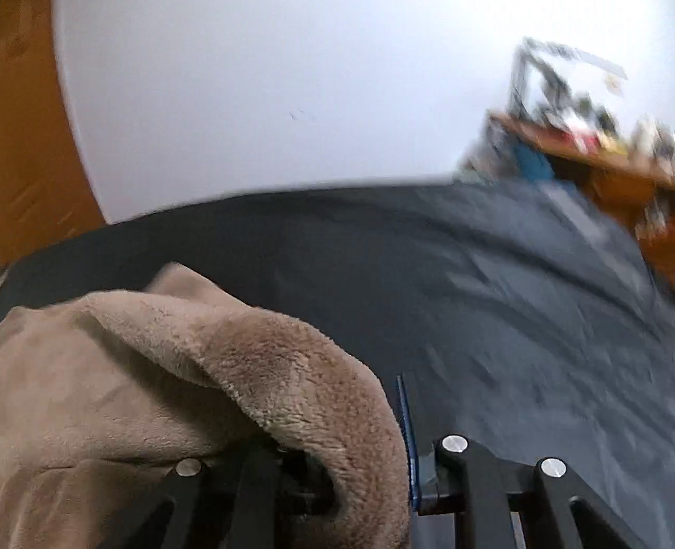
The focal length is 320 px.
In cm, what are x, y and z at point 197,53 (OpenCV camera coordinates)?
(-66.5, -101.4, 113.3)

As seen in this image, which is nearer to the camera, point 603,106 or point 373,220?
point 373,220

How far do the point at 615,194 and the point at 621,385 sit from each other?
4.714 ft

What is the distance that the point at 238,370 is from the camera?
0.077 metres

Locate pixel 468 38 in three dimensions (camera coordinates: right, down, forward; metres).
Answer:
(0.569, -1.118, 1.125)

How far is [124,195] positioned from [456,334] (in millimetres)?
1956

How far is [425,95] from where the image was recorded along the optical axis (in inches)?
52.30

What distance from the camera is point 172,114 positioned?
131.2 cm

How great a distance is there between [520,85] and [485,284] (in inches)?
61.27

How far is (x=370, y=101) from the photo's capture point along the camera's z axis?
4.428ft

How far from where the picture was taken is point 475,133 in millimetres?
1452

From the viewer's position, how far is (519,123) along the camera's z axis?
1.278 metres

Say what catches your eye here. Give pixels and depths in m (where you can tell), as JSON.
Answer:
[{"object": "bed cover", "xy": [525, 321], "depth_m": 0.257}, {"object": "fleece", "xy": [157, 374]}]

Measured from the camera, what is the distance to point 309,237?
36.5 cm

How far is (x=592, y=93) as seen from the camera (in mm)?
1212

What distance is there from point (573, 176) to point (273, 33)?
1464 mm

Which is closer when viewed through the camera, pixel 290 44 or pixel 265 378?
pixel 265 378

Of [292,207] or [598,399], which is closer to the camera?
[598,399]
